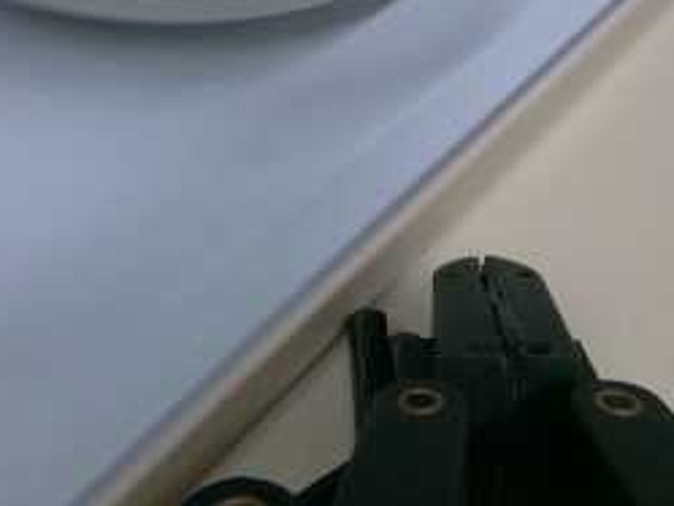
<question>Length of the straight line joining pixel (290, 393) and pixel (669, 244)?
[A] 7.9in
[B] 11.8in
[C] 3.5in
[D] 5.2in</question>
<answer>C</answer>
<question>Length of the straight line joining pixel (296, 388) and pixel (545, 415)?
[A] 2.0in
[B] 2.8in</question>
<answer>A</answer>
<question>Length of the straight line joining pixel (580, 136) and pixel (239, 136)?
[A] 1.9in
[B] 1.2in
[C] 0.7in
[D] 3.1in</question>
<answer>D</answer>
